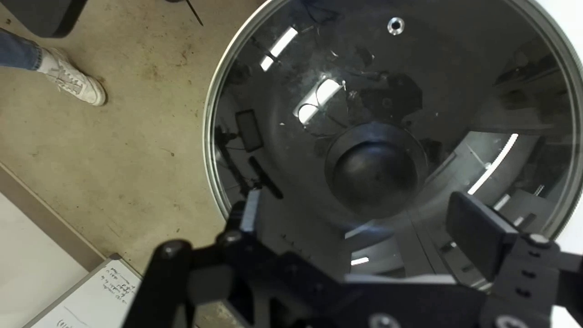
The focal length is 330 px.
I'd like to know which is nearer the camera: point (x=190, y=252) or point (x=86, y=257). -> Looks like point (x=190, y=252).
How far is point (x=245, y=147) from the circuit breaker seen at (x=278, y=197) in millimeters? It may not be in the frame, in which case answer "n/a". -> n/a
What is the depth value of the lid seen at (x=292, y=168) in millimeters? It may not be in the frame, in which case answer "n/a". -> Estimated at 345 millimeters.
